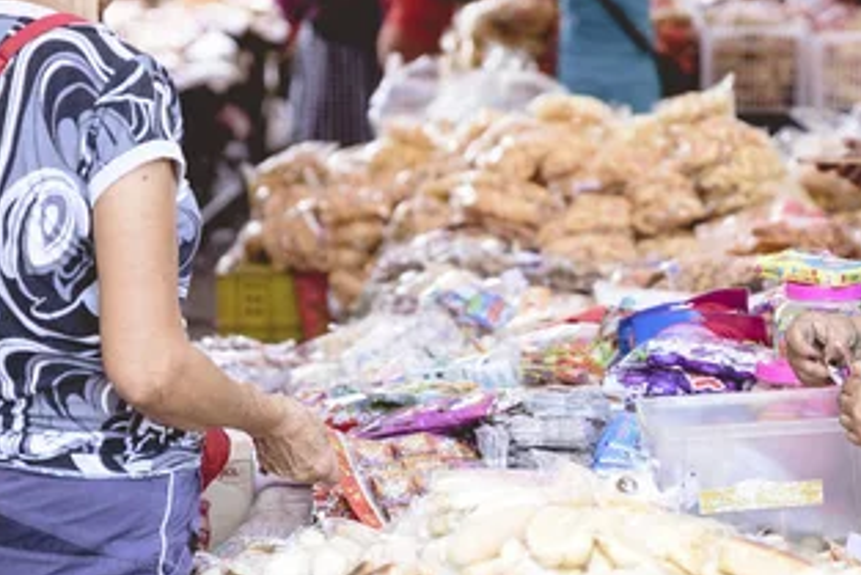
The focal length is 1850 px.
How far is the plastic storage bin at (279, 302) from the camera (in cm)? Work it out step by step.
Edge pixels: (215, 304), (328, 304)
True size ≈ 37.5 cm
Size in pixels = 328 - 215 = 113 px
Depth = focal length · true size / size in pixels = 1850 · 37.5 / 113 = 613.9 cm
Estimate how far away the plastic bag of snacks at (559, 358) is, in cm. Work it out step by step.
Edge pixels: (517, 352), (612, 352)
True size ≈ 19.8 cm
Size in pixels = 612 - 517 = 95 px
Depth = focal length · true size / size in pixels = 1850 · 19.8 / 95 = 385.6 cm
